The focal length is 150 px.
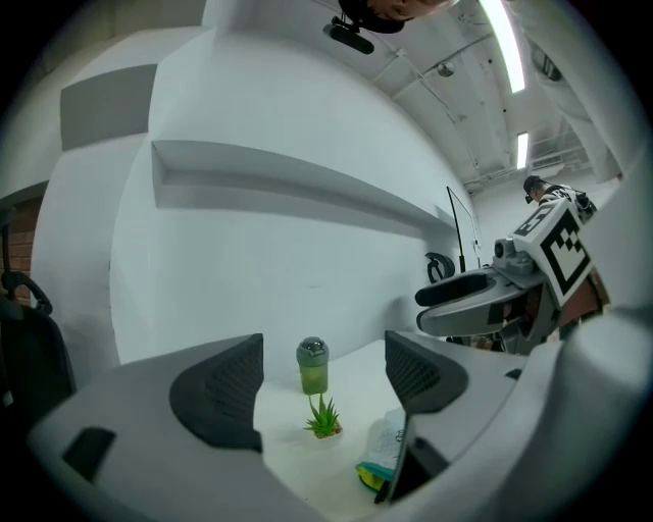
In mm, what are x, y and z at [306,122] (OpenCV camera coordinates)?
(-80, -567, 510)

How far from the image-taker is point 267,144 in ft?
1.35

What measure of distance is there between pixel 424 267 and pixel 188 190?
60.57 inches

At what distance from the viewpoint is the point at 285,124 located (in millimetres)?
455

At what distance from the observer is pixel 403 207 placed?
91.3cm

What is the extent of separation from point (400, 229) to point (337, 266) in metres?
0.63

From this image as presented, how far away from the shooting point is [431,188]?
3.781ft

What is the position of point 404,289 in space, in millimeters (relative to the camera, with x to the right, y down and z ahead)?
(521, 196, 950)

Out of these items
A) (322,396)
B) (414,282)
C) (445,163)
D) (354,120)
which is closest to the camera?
(322,396)

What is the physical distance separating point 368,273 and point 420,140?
1884 mm

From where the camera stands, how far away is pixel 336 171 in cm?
55.3

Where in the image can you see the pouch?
(388, 442)

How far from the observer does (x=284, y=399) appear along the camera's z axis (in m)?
0.32

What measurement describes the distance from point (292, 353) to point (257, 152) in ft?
2.35

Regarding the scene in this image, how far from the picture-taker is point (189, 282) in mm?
387

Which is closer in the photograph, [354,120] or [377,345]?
[377,345]

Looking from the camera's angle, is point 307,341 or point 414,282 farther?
point 414,282

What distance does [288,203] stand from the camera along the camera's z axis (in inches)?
23.75
